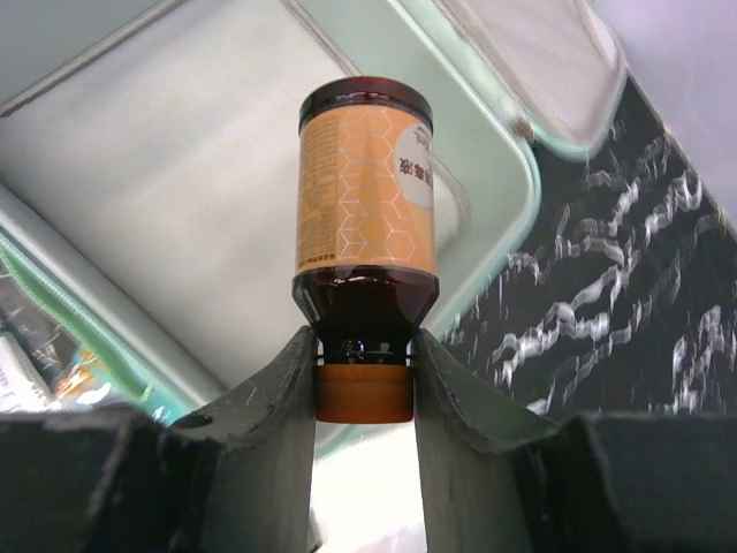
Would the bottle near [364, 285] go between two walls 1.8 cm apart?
nope

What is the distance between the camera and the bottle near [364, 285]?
12.0 cm

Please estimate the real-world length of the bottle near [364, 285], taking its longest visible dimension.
9.8 cm

